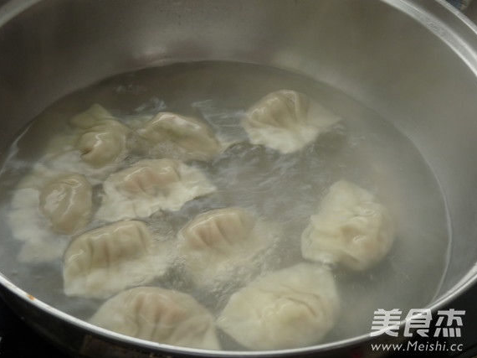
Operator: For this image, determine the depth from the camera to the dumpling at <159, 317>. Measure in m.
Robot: Around 0.518m.
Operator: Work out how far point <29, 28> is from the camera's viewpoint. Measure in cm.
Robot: Somewhere near 61.9cm.
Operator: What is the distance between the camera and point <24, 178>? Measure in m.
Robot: The depth is 0.605m.
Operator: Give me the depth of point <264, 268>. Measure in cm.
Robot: Estimated at 55.8cm.
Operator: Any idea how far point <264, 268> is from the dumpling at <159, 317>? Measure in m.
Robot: Around 0.081m, point to point.
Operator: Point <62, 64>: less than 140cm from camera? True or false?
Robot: true
